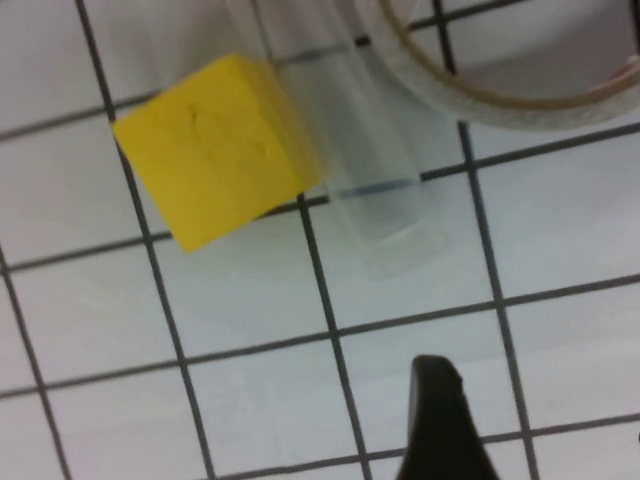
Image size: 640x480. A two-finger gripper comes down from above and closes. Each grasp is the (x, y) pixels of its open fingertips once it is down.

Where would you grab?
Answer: [[148, 206], [338, 97]]

